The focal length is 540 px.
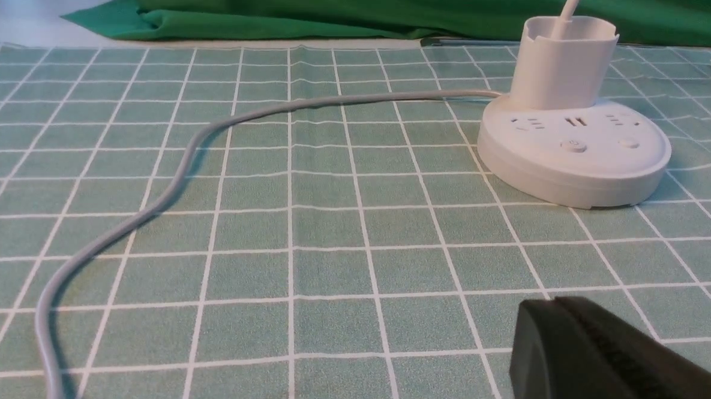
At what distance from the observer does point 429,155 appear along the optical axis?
418 millimetres

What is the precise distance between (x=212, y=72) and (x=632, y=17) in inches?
17.95

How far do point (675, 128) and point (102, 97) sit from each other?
1.609ft

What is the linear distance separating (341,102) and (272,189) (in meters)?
0.138

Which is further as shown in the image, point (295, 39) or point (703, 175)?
point (295, 39)

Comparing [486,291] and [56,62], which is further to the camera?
[56,62]

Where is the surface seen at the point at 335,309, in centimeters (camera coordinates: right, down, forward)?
(-1.1, 6.0, 29.3)

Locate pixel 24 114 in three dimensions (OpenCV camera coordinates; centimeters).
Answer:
(-27.3, -7.1, 44.7)

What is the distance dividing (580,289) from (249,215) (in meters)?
0.205

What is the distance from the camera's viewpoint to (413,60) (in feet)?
1.831

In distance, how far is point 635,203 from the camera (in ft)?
1.228

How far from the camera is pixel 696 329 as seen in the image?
0.291 meters

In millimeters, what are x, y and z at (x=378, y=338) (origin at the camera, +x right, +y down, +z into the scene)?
(12, 72, 279)

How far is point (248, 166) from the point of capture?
398 millimetres

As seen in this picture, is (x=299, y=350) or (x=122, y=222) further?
(x=122, y=222)

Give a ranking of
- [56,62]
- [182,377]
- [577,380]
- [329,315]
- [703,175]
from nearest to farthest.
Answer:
[577,380] → [182,377] → [329,315] → [703,175] → [56,62]

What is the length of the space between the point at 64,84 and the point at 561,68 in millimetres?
423

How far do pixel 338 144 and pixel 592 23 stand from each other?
0.214 m

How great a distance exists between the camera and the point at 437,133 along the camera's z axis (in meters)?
0.446

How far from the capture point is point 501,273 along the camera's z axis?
319 millimetres

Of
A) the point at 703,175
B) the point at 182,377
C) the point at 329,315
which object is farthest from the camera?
the point at 703,175

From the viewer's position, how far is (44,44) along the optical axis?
55.9 cm

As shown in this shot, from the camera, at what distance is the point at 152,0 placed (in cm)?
58.9
